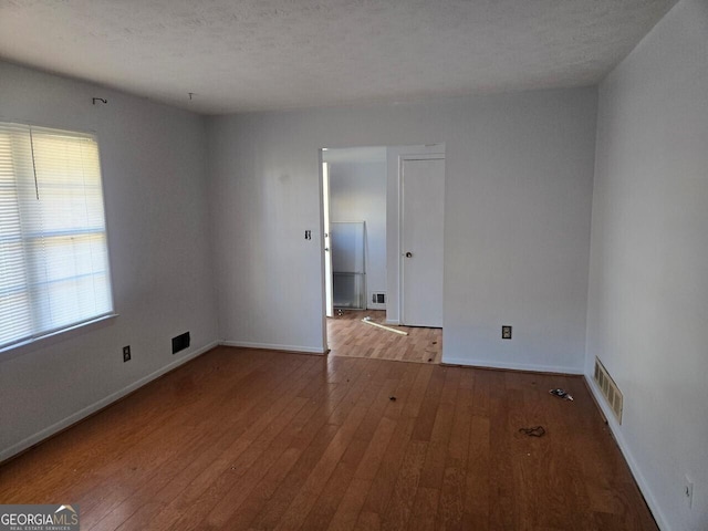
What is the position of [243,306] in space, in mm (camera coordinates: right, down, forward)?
(-1089, 410, 4656)

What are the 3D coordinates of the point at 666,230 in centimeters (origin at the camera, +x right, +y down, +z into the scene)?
(137, -15, 206)

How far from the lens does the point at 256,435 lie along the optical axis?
9.75 ft

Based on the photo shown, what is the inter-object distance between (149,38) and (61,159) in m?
1.20

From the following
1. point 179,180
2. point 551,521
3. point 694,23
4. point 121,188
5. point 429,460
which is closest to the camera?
point 694,23

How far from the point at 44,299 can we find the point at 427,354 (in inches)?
122

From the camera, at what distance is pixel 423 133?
3.91 m

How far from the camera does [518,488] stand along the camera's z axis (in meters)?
2.38

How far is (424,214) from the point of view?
531 cm

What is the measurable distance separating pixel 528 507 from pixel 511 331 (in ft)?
6.09

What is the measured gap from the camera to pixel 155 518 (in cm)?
220

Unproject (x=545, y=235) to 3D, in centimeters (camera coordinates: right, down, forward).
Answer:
(152, -24, 373)

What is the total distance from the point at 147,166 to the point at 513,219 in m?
2.95

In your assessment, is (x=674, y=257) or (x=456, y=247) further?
(x=456, y=247)

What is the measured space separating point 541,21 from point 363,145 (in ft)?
6.96

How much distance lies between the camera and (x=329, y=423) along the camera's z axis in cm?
312

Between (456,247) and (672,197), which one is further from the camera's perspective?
(456,247)

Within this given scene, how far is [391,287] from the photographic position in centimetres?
557

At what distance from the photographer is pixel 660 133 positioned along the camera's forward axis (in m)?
2.16

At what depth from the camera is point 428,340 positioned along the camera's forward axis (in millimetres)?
4949

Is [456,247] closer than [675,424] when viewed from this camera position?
No

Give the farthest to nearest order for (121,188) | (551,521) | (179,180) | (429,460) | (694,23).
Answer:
(179,180) > (121,188) > (429,460) > (551,521) > (694,23)

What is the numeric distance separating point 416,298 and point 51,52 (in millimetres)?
4086
